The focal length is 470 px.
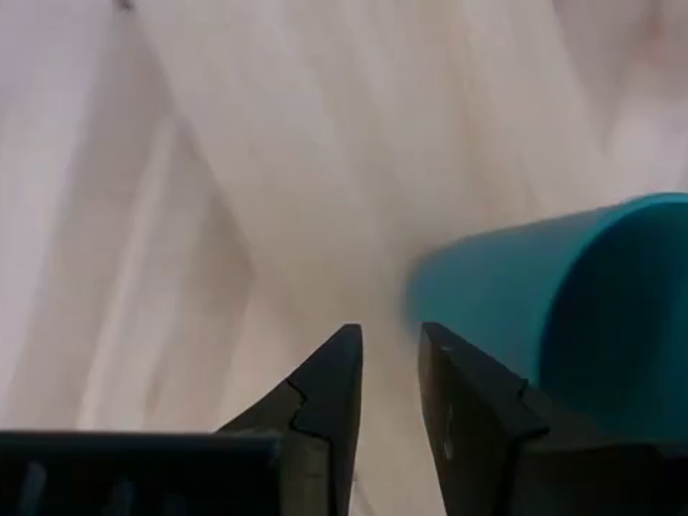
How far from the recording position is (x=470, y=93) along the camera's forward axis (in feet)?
0.79

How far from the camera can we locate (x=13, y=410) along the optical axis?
0.33 m

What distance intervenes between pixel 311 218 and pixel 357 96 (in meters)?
0.06

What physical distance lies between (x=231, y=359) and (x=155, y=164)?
6.14 inches

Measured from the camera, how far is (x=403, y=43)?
0.754 ft

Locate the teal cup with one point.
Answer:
[632, 310]

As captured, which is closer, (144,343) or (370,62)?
(370,62)

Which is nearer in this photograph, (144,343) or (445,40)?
(445,40)

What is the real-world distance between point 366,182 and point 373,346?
0.08 meters

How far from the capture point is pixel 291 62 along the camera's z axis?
0.716 feet

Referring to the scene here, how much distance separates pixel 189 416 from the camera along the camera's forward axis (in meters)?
0.35

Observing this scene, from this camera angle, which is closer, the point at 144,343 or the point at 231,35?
the point at 231,35

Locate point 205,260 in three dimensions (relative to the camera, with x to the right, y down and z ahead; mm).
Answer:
(-104, 2, 351)

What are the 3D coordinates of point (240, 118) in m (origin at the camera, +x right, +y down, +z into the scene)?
(-0.048, -0.064, 0.214)

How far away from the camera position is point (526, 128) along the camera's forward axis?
0.25m

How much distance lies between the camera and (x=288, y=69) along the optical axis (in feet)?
0.71

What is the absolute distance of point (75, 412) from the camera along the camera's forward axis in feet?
1.10

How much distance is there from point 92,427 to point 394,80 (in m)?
0.32
